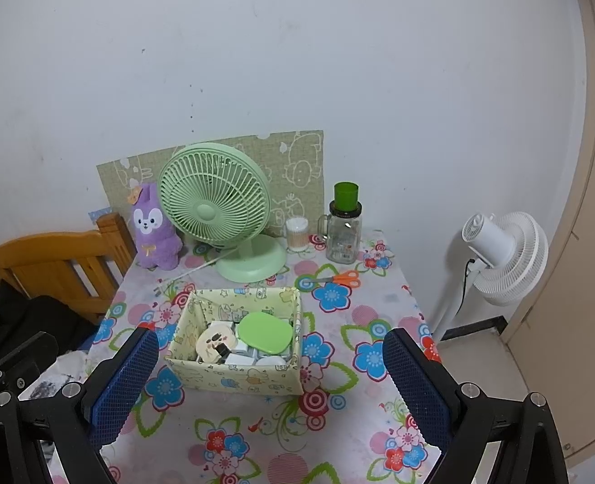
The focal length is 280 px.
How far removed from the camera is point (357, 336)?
0.488m

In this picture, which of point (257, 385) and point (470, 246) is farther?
point (470, 246)

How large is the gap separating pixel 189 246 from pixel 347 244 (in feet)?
1.424

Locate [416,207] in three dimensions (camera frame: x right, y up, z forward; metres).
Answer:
(0.346, 0.102, 0.754)

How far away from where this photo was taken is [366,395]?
389 millimetres

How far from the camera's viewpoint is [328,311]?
54.1cm

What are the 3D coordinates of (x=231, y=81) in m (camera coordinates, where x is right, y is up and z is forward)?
(-0.136, 0.353, 0.526)

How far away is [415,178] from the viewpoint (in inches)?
27.63

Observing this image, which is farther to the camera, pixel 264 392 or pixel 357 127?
pixel 357 127

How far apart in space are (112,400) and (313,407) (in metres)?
0.387

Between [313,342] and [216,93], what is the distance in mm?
554

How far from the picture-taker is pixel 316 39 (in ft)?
1.595

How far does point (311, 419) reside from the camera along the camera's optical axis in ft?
1.186

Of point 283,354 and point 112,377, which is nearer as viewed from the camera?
point 112,377

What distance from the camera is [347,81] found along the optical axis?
0.548 meters

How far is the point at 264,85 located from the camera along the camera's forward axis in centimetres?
54.0

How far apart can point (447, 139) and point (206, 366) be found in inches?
29.77

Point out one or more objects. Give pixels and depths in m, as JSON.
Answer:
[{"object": "green oval case", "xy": [264, 333], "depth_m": 0.442}, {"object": "white floor fan", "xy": [502, 259], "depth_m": 0.626}, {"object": "pale yellow patterned box", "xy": [235, 379], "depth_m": 0.357}]
